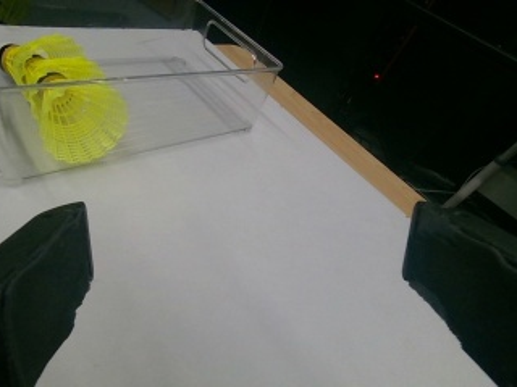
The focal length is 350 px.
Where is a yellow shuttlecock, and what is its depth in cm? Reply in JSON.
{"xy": [79, 113], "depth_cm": 22.9}
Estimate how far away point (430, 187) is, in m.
1.616
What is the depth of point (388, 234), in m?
0.334
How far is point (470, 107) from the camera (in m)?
1.422
